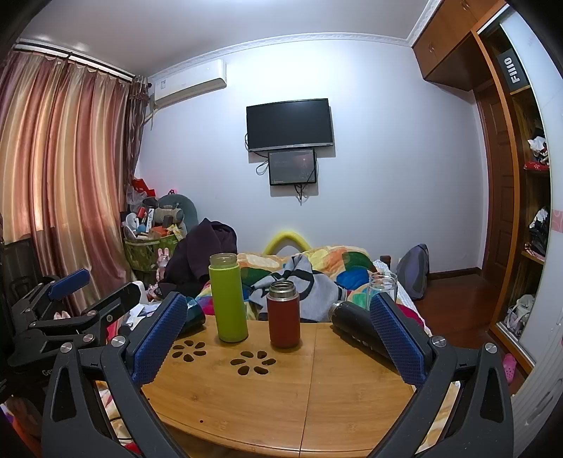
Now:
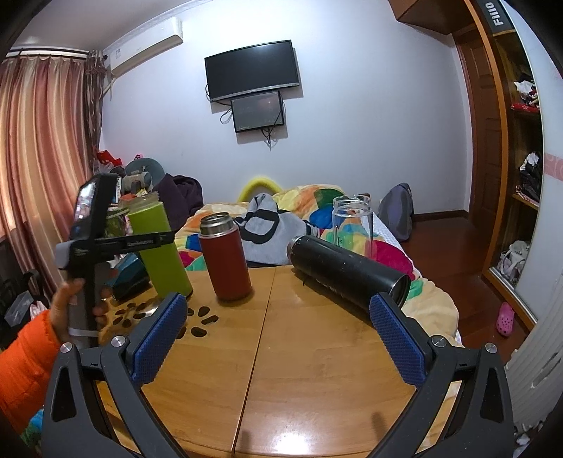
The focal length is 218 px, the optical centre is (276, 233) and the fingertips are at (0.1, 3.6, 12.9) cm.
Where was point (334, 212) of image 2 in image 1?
[369, 284]
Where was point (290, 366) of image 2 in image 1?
[335, 394]
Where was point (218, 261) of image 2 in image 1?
[279, 318]
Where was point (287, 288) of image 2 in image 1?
[328, 340]
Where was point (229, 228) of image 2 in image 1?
[293, 295]
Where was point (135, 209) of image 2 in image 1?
[216, 266]
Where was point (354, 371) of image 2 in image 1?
[380, 397]
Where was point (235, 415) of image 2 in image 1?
[299, 426]
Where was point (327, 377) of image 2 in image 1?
[361, 401]
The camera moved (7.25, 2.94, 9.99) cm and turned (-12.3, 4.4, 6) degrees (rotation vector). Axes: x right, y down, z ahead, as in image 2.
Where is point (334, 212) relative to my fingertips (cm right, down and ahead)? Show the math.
In image 1: (369, 284)
Lens distortion: too large to triangulate
Depth by eye ≈ 33.5 cm
Right of the camera ≈ 9.2 cm
Down from the camera ≈ -3.4 cm
Offset = (right, down, depth) - fingertips = (9.2, -3.4, 33.5) - (0.1, 3.6, 12.9) = (9.1, -7.0, 20.6) cm
Between the fingers? no
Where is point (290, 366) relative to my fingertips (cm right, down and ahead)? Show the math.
In image 1: (335, 394)
Lens distortion: too large to triangulate
Depth by eye ≈ 19.6 cm
Right of the camera ≈ 1.4 cm
Down from the camera ≈ 13.8 cm
Offset = (right, down, depth) - fingertips = (1.4, 13.8, 19.6) - (0.1, 3.6, 12.9) = (1.3, 10.2, 6.7) cm
Between the fingers? no
